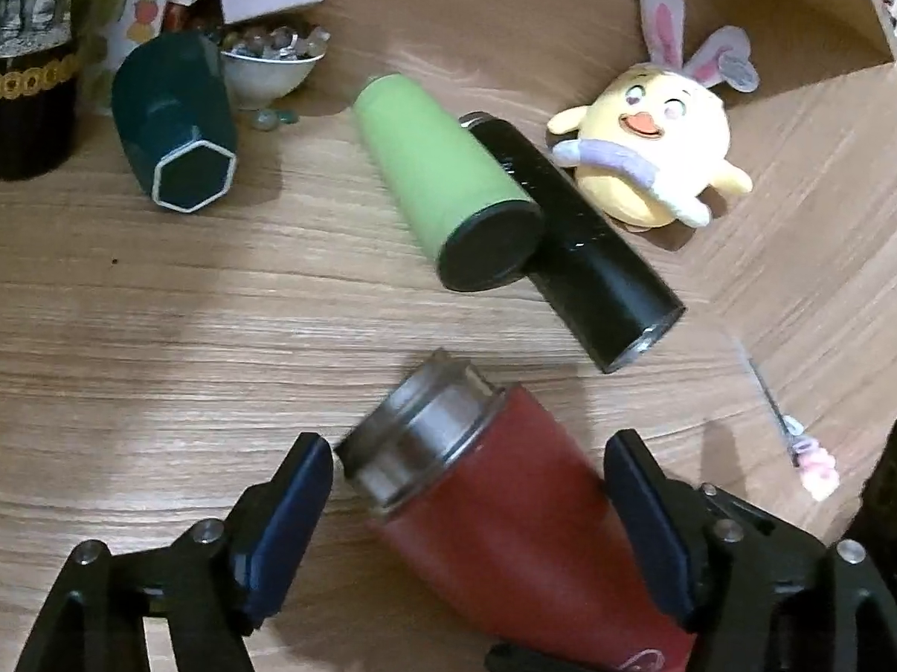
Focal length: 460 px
If I stand where the camera is, which way do I move my hand to go from the green cup at (449, 190) to the yellow plush toy, right or left? -> Right
Were this image turned on its side clockwise, would the yellow plush toy be shown below or above the green cup at (449, 190)? -> Below
Would it be a mistake to say the black cup at (583, 257) is farther from the camera than the red cup at (515, 524)? -> No
Sweeping upward from the bottom border of the picture, would the red cup at (515, 524) be reached before the yellow plush toy? -> Yes
Were the two exactly the same model, which would appear bigger in this gripper's view, the yellow plush toy or the dark teal hexagonal cup at (181, 138)? -> The dark teal hexagonal cup
Suppose the camera were aimed squarely at the black cup at (583, 257). Which way, right or left, should it pan to center the dark teal hexagonal cup at (181, 138)? -> Left
